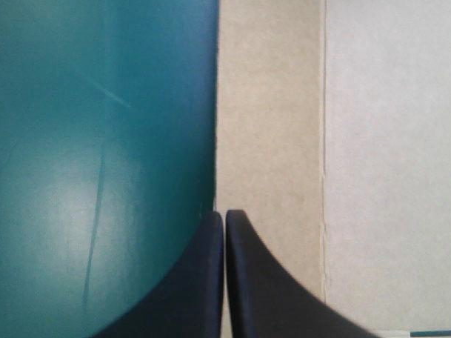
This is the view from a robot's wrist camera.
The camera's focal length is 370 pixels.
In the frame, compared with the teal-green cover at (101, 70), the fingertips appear lower.
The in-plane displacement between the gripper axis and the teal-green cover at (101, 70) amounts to 3.3 inches to the left and 1.1 inches up.
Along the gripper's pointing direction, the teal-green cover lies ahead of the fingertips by 6.3 inches.
